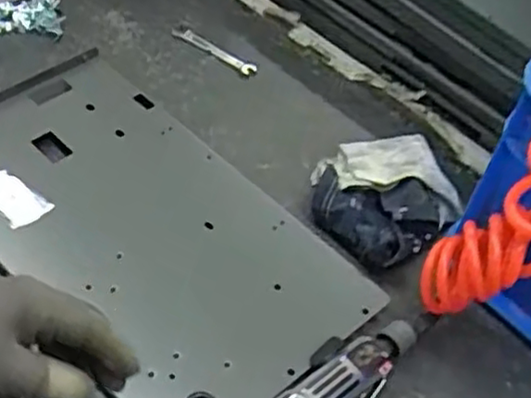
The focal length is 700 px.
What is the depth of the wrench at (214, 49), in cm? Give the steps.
Opposite edges: (173, 29), (255, 74)
Actual span across the view ≈ 10.0 cm
Span in the image = sqrt((255 - 173)^2 + (74 - 29)^2) = 94 px
Distance from the camera = focal length * actual span / span in the image = 700 * 10.0 / 94 = 74.5 cm
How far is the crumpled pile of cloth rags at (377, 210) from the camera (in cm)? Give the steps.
Opposite edges: (316, 225), (433, 154)
Actual span across the view ≈ 12.4 cm
Span in the image = sqrt((433 - 316)^2 + (225 - 154)^2) = 137 px
Distance from the camera = focal length * actual span / span in the image = 700 * 12.4 / 137 = 63.4 cm
